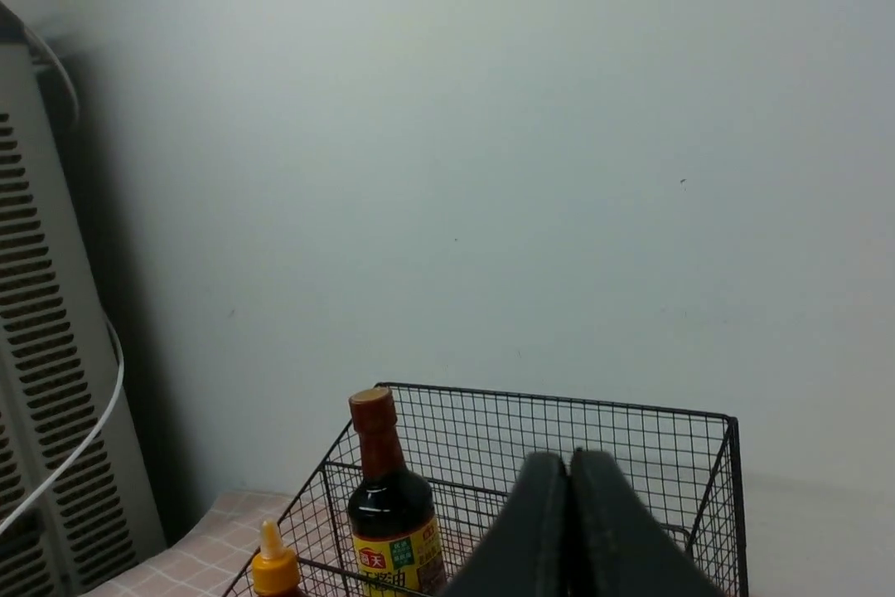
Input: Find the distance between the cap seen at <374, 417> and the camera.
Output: 0.554m
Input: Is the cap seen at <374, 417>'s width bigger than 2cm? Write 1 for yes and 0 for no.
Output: 1
